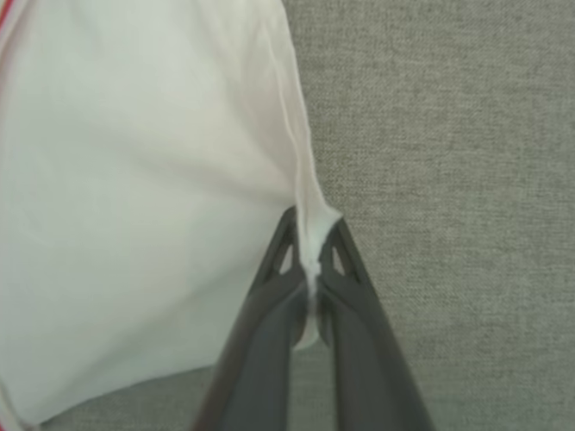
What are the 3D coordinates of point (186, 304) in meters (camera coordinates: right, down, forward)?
(-0.028, 0.024, 0.119)

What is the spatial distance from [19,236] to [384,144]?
0.105 m

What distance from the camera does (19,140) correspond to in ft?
0.370

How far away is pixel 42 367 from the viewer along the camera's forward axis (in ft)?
0.395

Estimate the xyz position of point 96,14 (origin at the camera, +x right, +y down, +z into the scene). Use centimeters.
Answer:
(-5.2, -5.4, 11.0)

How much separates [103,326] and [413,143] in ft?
0.335

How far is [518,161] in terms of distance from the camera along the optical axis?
12.7 centimetres

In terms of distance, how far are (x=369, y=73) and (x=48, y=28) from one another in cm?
9.0

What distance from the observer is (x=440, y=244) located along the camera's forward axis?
0.128 m

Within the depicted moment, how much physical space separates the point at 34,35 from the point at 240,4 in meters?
0.056

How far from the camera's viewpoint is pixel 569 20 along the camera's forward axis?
0.407 feet

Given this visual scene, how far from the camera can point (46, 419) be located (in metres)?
0.128

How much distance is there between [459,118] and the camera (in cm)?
12.4

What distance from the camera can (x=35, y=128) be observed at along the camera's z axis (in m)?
0.112

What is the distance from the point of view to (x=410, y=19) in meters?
0.121

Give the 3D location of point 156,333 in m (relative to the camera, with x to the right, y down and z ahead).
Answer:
(-0.036, 0.032, 0.121)

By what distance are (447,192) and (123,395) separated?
113 millimetres
